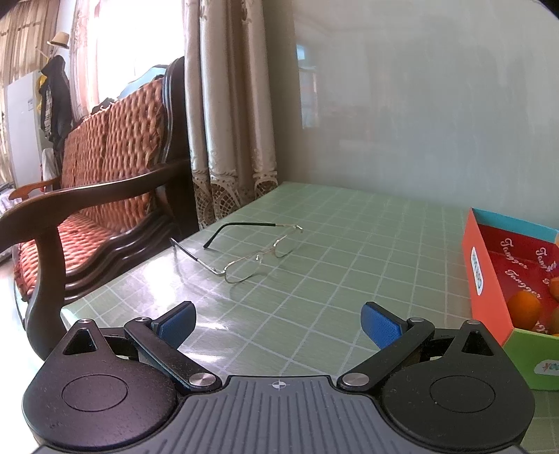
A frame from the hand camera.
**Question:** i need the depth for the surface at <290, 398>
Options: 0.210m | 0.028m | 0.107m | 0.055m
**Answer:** 0.055m

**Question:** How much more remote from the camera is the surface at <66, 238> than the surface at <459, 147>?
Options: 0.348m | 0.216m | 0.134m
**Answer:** 0.348m

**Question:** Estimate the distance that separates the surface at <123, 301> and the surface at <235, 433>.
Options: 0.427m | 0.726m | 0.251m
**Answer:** 0.251m

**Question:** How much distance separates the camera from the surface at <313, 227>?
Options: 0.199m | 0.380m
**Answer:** 0.380m

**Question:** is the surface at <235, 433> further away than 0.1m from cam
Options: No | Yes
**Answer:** No

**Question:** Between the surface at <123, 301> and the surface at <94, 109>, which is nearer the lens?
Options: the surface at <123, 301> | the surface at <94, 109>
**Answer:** the surface at <123, 301>

